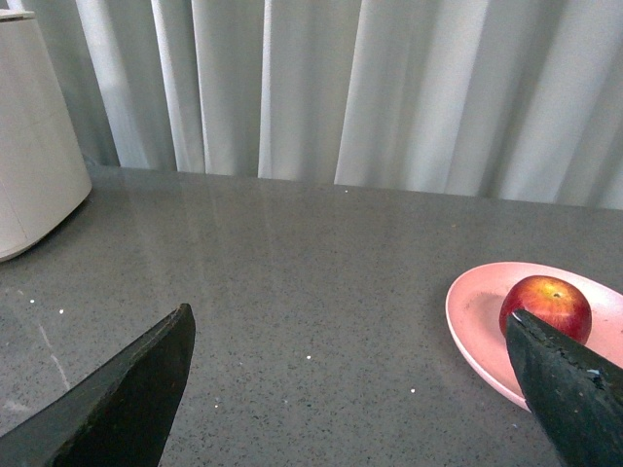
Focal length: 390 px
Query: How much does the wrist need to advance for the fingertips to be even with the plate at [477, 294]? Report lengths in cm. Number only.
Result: 29.5
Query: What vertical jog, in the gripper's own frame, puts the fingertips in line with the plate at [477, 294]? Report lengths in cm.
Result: down: 22.3
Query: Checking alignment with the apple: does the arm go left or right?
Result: right
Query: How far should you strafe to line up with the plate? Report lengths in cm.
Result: right: 19.4
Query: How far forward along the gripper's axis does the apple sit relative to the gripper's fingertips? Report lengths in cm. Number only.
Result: 20.8
